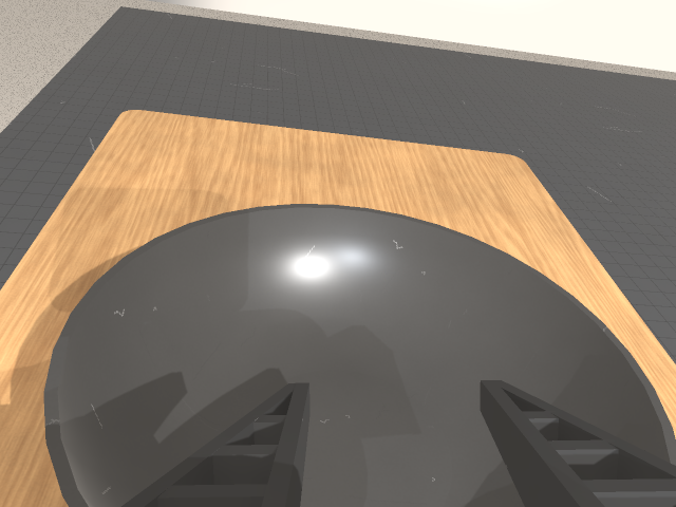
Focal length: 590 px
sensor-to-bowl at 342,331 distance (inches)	9.1
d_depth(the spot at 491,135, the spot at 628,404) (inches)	11.4
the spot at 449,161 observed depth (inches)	16.1
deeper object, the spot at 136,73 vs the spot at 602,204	spot at 136,73
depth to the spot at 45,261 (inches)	9.9
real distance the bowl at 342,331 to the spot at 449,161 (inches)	8.5
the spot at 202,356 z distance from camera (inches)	8.0
